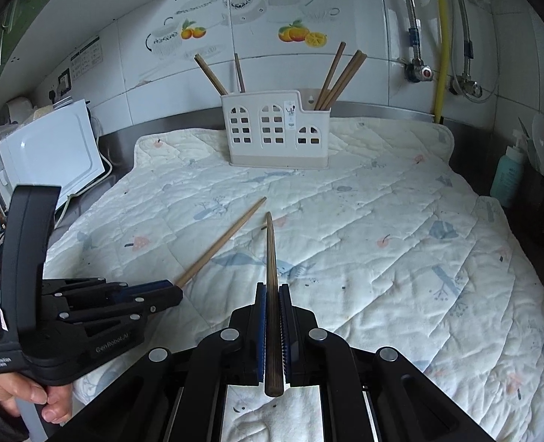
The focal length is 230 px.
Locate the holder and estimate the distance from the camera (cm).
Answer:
[277,128], 37.7 cm

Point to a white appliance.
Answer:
(49,150)

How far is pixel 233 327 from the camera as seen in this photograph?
8.4 cm

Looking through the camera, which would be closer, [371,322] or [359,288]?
[371,322]

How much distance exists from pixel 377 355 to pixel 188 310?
0.163 meters

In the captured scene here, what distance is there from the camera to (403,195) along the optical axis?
1.025 ft

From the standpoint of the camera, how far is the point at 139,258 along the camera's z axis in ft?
0.774

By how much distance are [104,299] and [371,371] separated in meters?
0.196

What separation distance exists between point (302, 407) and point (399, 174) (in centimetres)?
40.0

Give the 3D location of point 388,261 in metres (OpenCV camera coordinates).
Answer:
(0.116, 0.039, 0.206)

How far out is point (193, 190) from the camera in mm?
368

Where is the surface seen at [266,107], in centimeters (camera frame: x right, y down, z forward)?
(-0.9, -19.3, 35.9)

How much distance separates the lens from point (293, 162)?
407 mm

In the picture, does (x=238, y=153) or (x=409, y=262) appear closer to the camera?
(x=409, y=262)

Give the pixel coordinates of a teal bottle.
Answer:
[507, 177]

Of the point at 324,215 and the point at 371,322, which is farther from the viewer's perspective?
the point at 324,215

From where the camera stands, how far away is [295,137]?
0.380 metres

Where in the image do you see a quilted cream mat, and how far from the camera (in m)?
(382, 240), 0.233 m

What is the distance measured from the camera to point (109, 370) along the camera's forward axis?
0.123 metres

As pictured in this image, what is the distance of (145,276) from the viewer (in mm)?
214

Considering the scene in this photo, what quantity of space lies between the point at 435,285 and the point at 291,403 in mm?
163
